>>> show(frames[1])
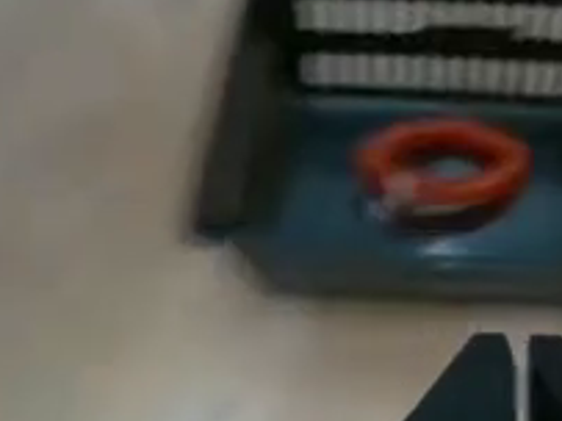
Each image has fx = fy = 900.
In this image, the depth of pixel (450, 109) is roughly 329 mm.
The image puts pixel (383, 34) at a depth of 315 mm.
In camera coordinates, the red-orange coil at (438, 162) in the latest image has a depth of 318 mm.
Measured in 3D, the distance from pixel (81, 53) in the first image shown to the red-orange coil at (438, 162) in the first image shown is 152 mm.
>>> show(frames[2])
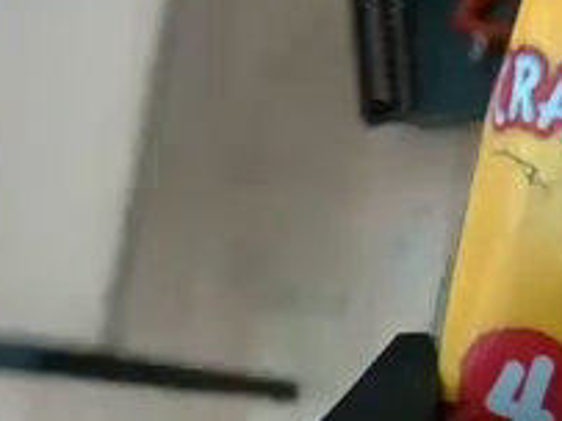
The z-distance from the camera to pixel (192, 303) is 494 mm.
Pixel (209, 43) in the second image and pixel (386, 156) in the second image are 138 mm apart.
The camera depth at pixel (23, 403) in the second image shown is 529 mm.
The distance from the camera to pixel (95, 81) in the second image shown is 365 mm.
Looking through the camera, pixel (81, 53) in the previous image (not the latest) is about 374 mm away.
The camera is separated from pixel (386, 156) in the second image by 462 mm.
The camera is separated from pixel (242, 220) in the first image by 268 mm.
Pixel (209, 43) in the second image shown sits 534 mm from the camera.
